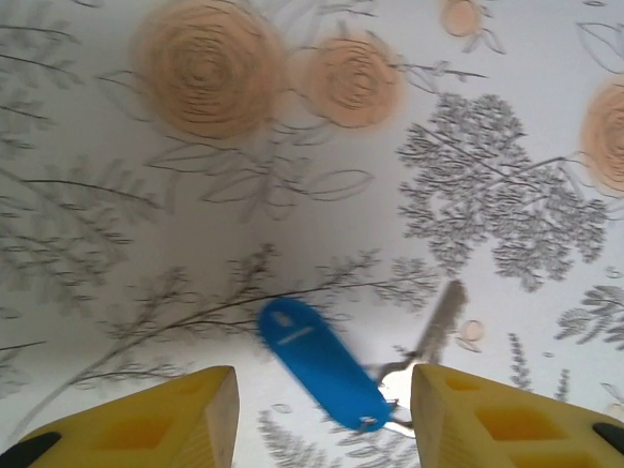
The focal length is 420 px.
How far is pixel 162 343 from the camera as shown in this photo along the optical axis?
0.118m

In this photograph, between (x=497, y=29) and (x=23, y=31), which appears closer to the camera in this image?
(x=23, y=31)

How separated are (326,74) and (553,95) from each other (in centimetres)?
8.1

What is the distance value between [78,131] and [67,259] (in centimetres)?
3.4

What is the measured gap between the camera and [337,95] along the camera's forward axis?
12.4cm

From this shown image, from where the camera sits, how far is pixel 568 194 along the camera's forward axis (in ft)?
0.476

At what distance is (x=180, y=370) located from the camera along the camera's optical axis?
0.394ft

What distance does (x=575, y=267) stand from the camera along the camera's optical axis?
14.8 cm

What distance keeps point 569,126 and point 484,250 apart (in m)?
0.054

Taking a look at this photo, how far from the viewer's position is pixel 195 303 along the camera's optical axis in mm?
120

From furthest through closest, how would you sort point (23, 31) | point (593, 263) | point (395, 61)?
point (593, 263), point (395, 61), point (23, 31)

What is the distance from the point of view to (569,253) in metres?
0.147

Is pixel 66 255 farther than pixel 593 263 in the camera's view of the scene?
No

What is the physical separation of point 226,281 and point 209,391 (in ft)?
0.152

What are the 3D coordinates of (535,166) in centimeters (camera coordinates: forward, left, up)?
(14.1, -7.7, 2.3)

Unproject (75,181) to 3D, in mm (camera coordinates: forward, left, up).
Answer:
(110, 62, 14)

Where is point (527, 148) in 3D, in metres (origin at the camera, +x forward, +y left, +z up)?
(0.140, -0.073, 0.029)

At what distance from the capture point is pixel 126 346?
0.116 metres

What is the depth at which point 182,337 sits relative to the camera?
0.119 meters

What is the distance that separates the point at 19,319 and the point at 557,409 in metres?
0.125

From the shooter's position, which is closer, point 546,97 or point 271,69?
point 271,69

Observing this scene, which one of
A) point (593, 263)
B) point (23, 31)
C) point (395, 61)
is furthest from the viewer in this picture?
point (593, 263)

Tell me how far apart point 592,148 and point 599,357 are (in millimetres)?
78
